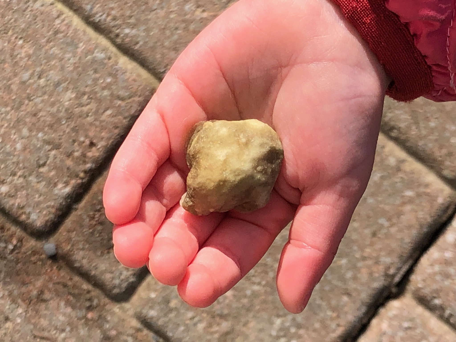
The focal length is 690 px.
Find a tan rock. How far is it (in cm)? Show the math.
Location: (231, 166)
Edge pixels: (185, 209), (271, 128)
Size in the image = √((271 − 185)² + (209 − 128)²) = 118 px
Actual size ≈ 3.4 cm
Distance from the camera = focal length × actual size ÷ size in the image = 690 × 3.4 ÷ 118 = 19.9 cm
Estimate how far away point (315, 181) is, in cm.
19.7
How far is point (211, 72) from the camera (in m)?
0.208
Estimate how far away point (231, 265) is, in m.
0.197
